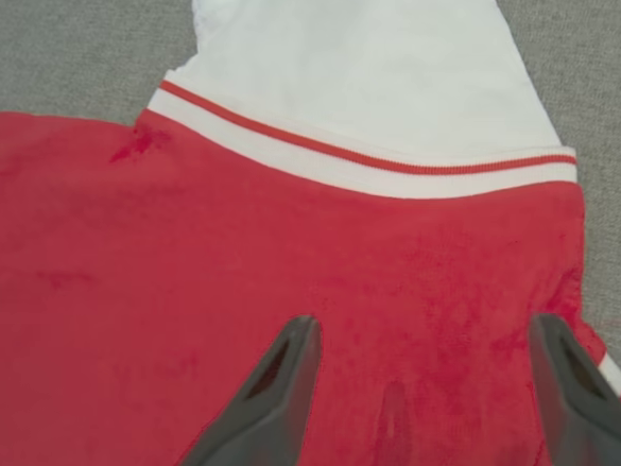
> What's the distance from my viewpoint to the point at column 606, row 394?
75 mm
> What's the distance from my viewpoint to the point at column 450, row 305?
163 mm
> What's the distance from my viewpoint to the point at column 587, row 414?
72 mm
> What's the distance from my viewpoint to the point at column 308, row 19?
212 mm
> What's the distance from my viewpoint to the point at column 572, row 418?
73 mm
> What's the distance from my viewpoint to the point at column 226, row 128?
205 mm
